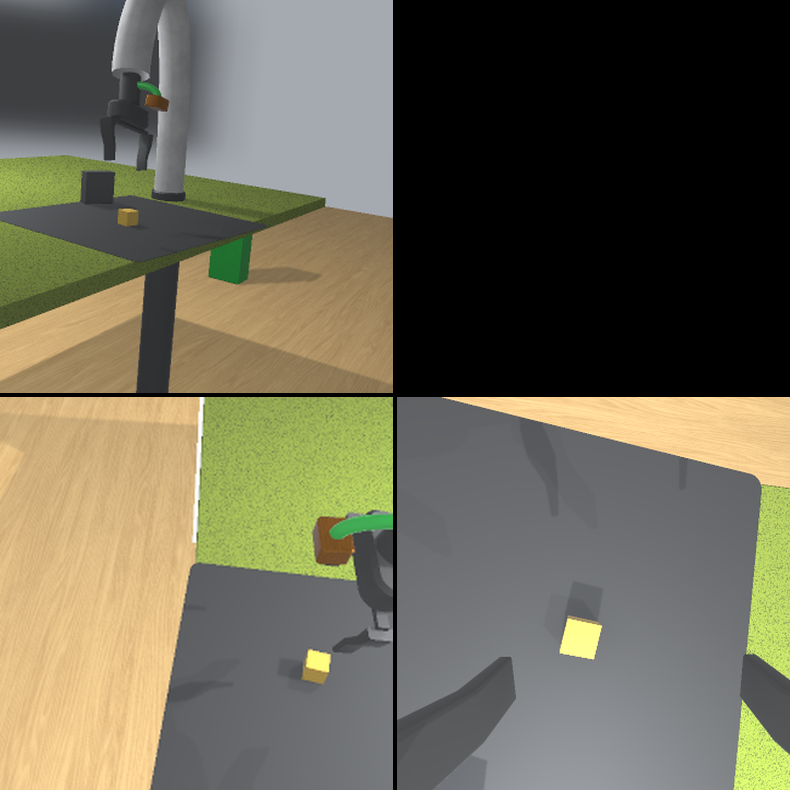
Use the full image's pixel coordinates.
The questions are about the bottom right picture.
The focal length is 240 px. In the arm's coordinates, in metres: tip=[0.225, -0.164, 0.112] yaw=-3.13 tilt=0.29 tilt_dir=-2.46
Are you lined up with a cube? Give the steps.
Cube: pixel (581, 637)
Going straight down, the gripper lands at: (597, 634)
Offset right in the picture ≈ -0.018 m
Offset up in the picture ≈ 0.002 m
Picture right, in the arm's axes = (cos(yaw), sin(yaw)) = (cos(-3.13), sin(-3.13)) = (-1.000, -0.012)
Picture up, in the arm's axes = (-sin(yaw), cos(yaw)) = (0.012, -1.000)
Move = offset right * picture right + offset up * picture up = -0.018 * (-1.000, -0.012) + 0.002 * (0.012, -1.000) = (0.018, -0.002) m
Goal = tip + move = (0.225, -0.164) + (0.018, -0.002) = (0.243, -0.166) m
Length of the move = sqrt(0.018^2 + (-0.002)^2) = 0.018 m
Lined up (within 0.02 m)? 0.018 < 0.02, so yes
